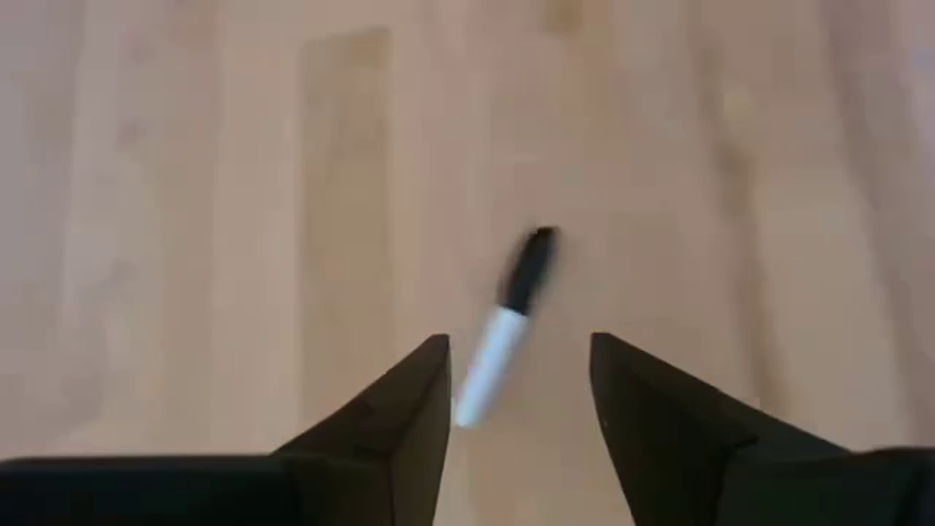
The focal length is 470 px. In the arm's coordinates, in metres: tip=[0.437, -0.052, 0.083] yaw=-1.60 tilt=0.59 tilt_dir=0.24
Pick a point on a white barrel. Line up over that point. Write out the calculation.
White barrel: at (504, 330)
Spot straight below the gripper: (534, 359)
Offset right in the image ≈ -0.011 m
Offset up in the image ≈ 0.012 m
Image right, in the arm's axes = (cos(yaw), sin(yaw)) = (cos(-1.60), sin(-1.60)) = (-0.029, -1.000)
Image up, in the arm's axes = (-sin(yaw), cos(yaw)) = (1.000, -0.029)
Move = offset right · image right + offset up · image up = -0.011 · (-0.029, -1.000) + 0.012 · (1.000, -0.029) = (0.012, 0.011) m
Goal = tip + move = (0.437, -0.052) + (0.012, 0.011) = (0.449, -0.041) m
Length of the move = √(0.012² + 0.011²) = 0.016 m
Lined up to begin with (within 0.02 m)? 0.016 < 0.02, so yes
